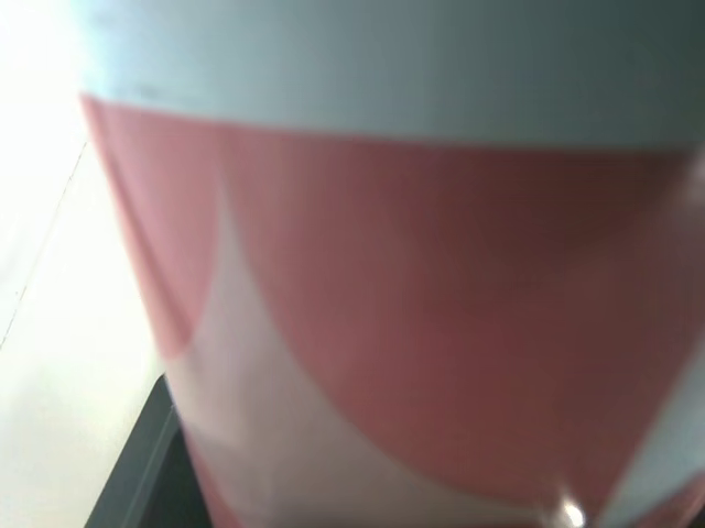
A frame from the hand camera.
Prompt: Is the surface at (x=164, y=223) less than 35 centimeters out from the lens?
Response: Yes.

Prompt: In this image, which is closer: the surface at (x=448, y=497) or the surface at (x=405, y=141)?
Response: That's the surface at (x=448, y=497).

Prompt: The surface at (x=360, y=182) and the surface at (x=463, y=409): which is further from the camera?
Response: Probably the surface at (x=360, y=182).

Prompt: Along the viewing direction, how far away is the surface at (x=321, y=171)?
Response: Approximately 15.1 centimeters.

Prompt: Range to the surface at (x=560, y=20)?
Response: I'd estimate 13.9 centimeters.

